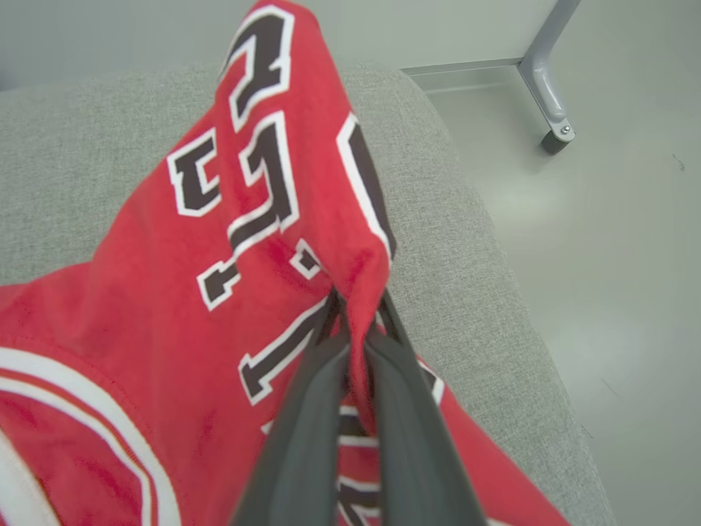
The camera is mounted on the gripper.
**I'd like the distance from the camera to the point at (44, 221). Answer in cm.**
18.7

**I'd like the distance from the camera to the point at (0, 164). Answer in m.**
0.197

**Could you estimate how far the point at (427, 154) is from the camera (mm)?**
262

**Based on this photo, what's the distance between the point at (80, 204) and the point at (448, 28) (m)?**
0.643

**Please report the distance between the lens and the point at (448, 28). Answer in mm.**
613

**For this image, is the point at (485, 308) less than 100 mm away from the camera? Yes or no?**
No

